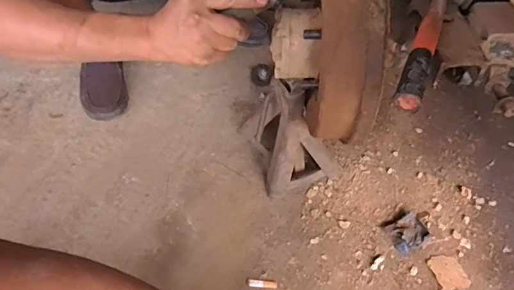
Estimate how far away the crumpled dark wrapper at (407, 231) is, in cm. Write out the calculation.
Edge pixels: (394, 247), (426, 226)
Actual span ≈ 7.5 cm
Apparent span = √((426 − 394)² + (247 − 226)²) = 38 px
Focal length ≈ 420 px
Depth = focal length × actual span / apparent span = 420 × 7.5 / 38 = 82.9 cm
